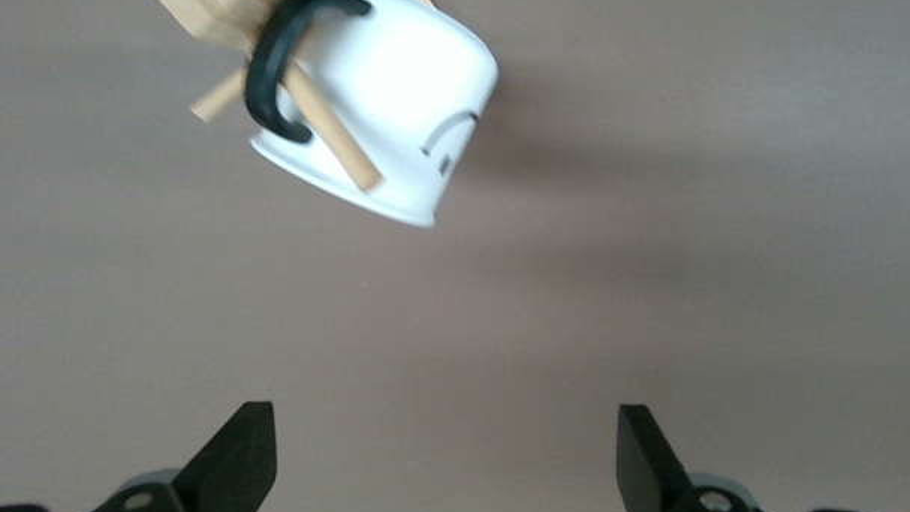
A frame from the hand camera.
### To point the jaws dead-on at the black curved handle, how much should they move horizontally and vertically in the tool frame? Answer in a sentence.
Slide 0.064 metres to the left and 0.130 metres up.

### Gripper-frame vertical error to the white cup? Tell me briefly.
0.115 metres up relative to the gripper axis.

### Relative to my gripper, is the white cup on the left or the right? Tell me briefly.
My answer: left.

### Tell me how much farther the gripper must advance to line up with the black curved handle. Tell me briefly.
Still 0.066 metres.

